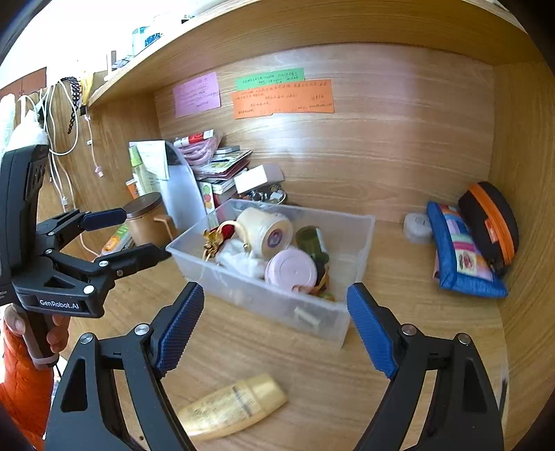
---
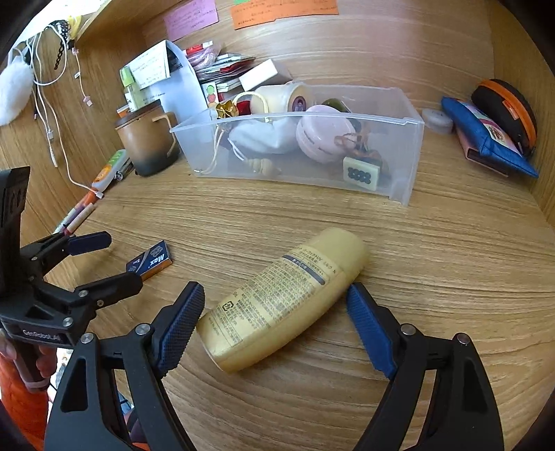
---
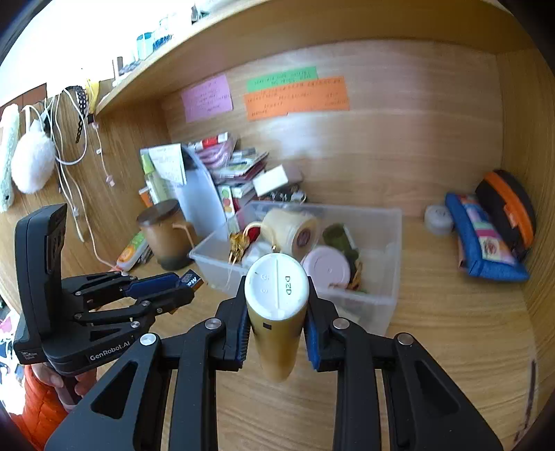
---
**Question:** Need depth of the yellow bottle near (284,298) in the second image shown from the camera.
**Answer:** 100 mm.

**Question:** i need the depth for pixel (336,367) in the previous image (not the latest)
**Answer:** 94 mm.

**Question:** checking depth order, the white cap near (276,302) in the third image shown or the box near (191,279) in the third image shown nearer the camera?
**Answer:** The white cap.

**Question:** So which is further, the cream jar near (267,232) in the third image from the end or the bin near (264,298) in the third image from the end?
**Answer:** The cream jar.

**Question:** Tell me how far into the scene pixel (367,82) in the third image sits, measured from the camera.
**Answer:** 280 mm.

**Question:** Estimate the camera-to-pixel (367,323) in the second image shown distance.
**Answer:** 82 mm.

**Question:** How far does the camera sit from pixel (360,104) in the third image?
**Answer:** 310 mm.

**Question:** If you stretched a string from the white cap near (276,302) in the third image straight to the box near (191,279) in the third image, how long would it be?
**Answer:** 136 mm.

